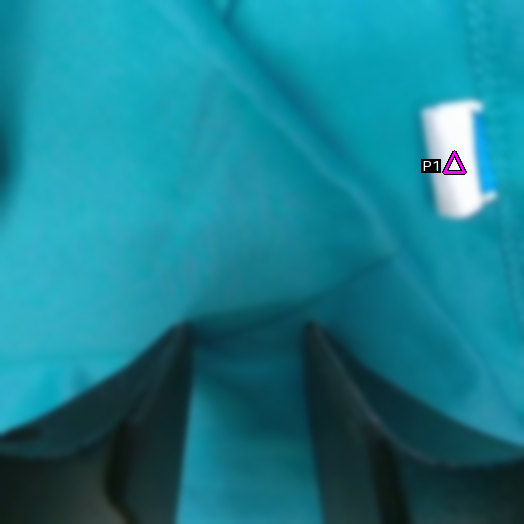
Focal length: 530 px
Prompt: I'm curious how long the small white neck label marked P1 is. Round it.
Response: 3 centimetres

